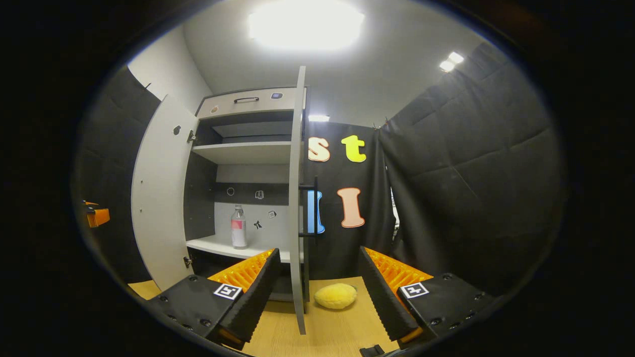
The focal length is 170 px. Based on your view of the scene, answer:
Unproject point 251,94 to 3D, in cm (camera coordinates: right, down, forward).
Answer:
(-30.4, -43.8, 59.5)

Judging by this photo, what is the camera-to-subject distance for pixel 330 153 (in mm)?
1162

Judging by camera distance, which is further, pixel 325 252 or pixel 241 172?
pixel 325 252

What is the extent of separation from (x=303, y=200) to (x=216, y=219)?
0.605 meters

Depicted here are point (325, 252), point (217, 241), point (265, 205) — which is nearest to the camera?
point (217, 241)

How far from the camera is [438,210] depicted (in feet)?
2.064

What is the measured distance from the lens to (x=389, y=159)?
3.703ft

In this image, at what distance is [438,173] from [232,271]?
89.7 cm

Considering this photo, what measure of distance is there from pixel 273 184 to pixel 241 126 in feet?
1.254

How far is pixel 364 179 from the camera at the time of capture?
44.60 inches

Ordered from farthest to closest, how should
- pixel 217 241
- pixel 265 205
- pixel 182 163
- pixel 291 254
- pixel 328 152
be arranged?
pixel 328 152 > pixel 265 205 > pixel 217 241 > pixel 182 163 > pixel 291 254

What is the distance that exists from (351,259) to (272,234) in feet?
1.861

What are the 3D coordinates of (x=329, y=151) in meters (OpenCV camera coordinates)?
(0.092, -0.225, 1.166)

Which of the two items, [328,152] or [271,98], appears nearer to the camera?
[271,98]

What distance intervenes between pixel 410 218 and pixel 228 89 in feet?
9.236

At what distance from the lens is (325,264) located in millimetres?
911

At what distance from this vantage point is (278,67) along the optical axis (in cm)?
148.4

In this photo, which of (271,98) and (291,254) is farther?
(271,98)

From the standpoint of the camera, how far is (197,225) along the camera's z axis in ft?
1.891

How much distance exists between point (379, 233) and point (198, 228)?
110.6 centimetres

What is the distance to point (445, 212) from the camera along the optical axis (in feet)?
1.900

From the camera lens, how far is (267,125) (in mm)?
712

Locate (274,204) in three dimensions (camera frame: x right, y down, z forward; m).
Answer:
(-0.224, 0.151, 0.799)
